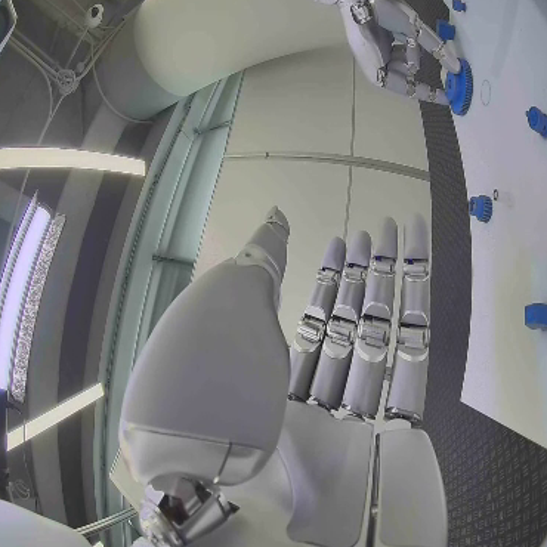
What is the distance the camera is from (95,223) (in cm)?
123.3

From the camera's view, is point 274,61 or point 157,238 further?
point 157,238

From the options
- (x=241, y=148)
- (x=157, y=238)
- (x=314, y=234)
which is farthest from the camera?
(x=157, y=238)

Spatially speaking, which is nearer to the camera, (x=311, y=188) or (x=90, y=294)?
(x=311, y=188)

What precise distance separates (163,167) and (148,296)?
3.019 ft

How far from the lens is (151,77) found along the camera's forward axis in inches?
40.02

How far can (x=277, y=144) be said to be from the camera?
107.5 cm

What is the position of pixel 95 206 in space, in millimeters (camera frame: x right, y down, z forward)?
(-1439, -459, 1223)

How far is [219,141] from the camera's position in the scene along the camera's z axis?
161.5 cm

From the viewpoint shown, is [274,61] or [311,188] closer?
[311,188]

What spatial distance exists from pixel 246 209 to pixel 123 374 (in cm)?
157.5

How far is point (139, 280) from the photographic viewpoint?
1.510m

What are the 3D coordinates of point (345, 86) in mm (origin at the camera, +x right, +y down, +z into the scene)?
(443, -921, 1000)

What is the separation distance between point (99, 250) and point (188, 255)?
2.508ft

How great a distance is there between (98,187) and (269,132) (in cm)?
142.5

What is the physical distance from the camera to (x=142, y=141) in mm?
1428

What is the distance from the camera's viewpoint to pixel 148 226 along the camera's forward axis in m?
1.498

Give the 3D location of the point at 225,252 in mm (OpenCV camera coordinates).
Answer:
(-258, -92, 1066)

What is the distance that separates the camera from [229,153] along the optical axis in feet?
3.840

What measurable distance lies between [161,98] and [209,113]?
1.853 ft

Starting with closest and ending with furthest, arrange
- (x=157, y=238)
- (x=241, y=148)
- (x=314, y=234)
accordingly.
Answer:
1. (x=314, y=234)
2. (x=241, y=148)
3. (x=157, y=238)

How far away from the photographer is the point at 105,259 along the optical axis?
129.7 centimetres

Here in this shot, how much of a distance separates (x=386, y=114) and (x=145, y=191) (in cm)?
170.6
